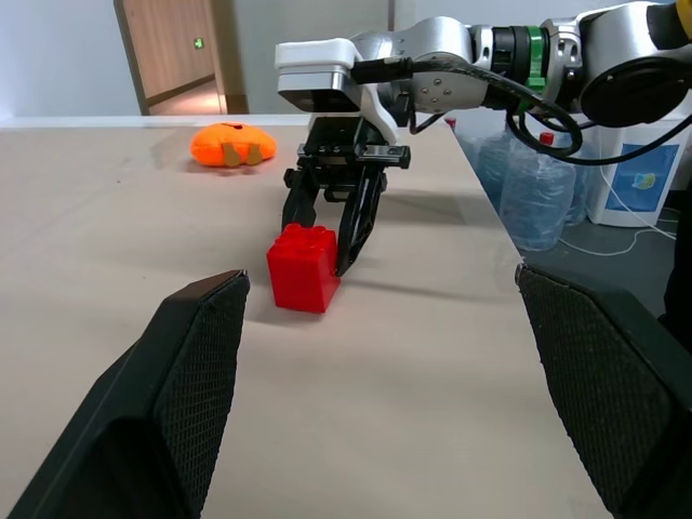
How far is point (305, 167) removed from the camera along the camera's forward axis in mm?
294

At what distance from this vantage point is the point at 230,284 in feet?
0.30

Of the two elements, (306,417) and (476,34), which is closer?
(306,417)

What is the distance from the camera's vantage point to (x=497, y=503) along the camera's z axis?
0.15 metres

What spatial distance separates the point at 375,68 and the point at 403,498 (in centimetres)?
21.0

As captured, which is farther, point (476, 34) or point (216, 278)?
point (476, 34)

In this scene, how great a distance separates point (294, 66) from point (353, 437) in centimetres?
19.1

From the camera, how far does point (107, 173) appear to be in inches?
19.23

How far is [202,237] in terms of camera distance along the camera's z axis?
341 mm

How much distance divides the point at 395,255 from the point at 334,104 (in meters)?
0.11

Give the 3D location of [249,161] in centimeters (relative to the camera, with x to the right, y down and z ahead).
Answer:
(-11.1, -11.1, 48.4)

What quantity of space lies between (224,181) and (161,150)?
171 mm

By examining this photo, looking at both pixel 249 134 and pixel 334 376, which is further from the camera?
pixel 249 134

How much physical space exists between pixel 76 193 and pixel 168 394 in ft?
1.52

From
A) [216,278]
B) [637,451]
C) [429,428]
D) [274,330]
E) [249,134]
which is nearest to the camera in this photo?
[637,451]

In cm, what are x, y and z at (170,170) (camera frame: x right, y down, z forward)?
(-20.4, -10.3, 49.0)

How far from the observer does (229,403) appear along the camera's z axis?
8.5cm

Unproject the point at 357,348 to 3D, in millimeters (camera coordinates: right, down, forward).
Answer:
(5, 47, 226)

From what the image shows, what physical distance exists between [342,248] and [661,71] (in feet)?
0.80

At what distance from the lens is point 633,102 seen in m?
0.30

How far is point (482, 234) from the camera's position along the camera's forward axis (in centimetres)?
33.8

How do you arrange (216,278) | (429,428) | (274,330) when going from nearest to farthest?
(216,278)
(429,428)
(274,330)

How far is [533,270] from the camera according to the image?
97mm
